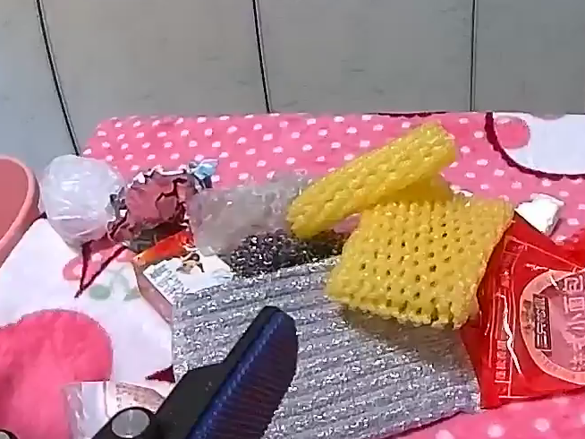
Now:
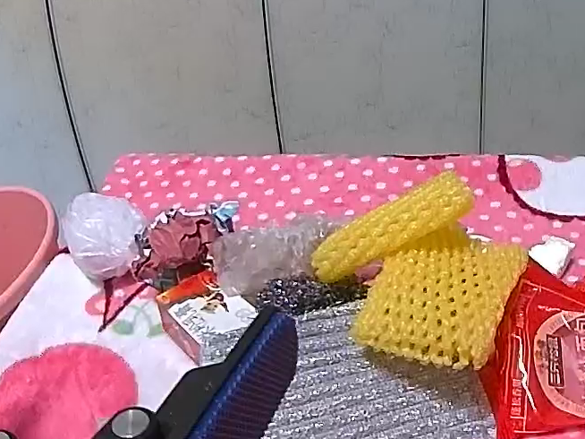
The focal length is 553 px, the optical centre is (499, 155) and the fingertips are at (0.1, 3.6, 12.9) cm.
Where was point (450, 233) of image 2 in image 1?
[432, 187]
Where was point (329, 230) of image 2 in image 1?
[307, 185]
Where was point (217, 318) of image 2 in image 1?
[193, 279]
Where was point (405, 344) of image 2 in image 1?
[381, 301]
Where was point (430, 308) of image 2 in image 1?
[408, 263]
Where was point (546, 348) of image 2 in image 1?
[533, 309]
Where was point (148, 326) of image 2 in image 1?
[124, 290]
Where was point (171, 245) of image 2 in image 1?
[147, 205]
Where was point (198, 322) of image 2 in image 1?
[173, 283]
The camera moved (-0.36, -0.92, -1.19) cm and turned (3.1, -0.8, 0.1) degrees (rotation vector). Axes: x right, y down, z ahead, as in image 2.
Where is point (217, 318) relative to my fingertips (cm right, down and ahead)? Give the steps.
Match in image 1: (193, 279)
Lens distortion: too large to triangulate
Depth by eye ≈ 25.6 cm
Right of the camera ≈ -14.9 cm
Down from the camera ≈ 8.6 cm
Offset = (right, down, depth) - fingertips = (-14.9, 8.6, 25.6) - (0.1, 3.6, 12.9) = (-15.0, 5.0, 12.7) cm
If I closed now, would that point be between the fingertips? no
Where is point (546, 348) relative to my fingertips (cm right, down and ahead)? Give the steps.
Match in image 1: (533, 309)
Lens distortion: small
Corrected for the turn = (533, 309) rotated by (-3.1, 0.8, -0.1) degrees = (542, 342)
Disparity in y = 342 - 348 = -6 px, too small to triangulate
Depth by eye ≈ 26.3 cm
Right of the camera ≈ 2.3 cm
Down from the camera ≈ 9.6 cm
Offset = (right, down, depth) - fingertips = (2.3, 9.6, 26.3) - (0.1, 3.6, 12.9) = (2.2, 6.0, 13.4) cm
If I closed now, would that point be between the fingertips? no
